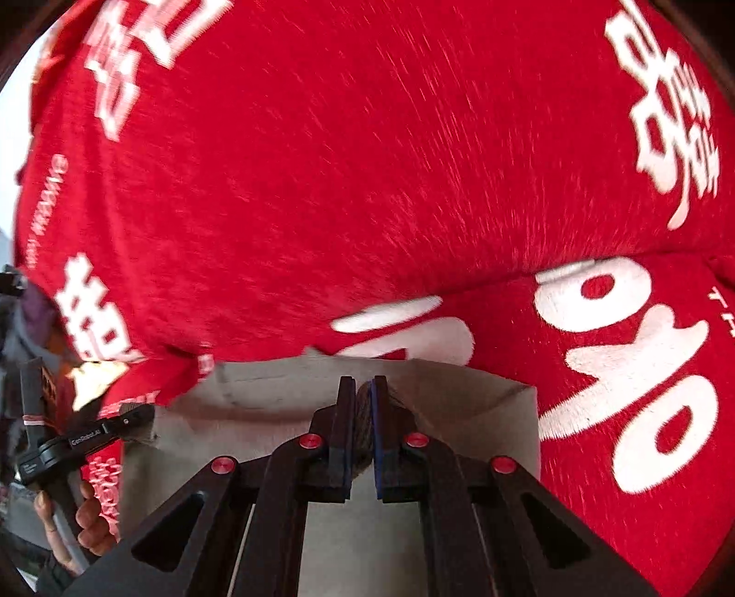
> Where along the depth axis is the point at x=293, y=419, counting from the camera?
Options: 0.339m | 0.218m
0.218m
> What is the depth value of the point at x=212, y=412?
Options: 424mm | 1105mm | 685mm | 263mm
263mm
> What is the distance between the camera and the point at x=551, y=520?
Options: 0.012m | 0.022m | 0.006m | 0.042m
0.042m
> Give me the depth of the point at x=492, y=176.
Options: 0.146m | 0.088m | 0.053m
0.146m
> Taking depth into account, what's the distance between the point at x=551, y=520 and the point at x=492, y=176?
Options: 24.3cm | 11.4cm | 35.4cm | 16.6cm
16.6cm
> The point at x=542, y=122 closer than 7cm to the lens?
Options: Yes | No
No
